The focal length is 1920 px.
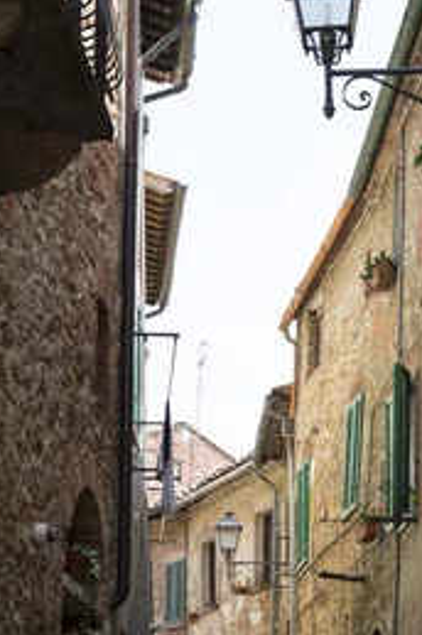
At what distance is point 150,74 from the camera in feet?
58.5

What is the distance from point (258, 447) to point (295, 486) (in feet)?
4.50

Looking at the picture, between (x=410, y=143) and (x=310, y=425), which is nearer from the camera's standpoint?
(x=410, y=143)

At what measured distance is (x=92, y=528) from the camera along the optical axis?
12036mm

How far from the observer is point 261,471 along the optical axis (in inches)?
1104

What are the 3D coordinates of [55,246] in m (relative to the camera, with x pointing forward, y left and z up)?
(10.50, 0.85, 0.39)

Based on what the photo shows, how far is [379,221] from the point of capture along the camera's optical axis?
70.6ft

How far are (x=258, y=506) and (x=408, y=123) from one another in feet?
33.6

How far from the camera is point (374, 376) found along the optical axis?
21254mm

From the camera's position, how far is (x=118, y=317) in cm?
1278

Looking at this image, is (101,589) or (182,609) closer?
(101,589)

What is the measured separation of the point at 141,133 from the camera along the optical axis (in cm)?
1489

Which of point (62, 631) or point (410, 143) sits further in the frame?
point (410, 143)

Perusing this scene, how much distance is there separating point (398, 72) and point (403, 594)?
954cm

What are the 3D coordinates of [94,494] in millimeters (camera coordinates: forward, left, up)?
(11761, 714, -1083)

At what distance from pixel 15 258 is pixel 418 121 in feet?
32.8

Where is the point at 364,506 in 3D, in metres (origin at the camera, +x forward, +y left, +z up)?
(20.86, -1.67, -2.06)

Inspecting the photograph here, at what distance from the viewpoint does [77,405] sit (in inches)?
436

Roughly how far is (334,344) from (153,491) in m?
11.9

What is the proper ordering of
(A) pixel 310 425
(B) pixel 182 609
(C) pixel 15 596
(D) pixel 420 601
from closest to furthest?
(C) pixel 15 596, (D) pixel 420 601, (A) pixel 310 425, (B) pixel 182 609

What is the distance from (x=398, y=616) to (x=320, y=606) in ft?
17.2

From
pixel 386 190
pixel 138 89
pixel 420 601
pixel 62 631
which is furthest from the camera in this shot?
pixel 386 190

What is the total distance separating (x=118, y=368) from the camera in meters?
12.7
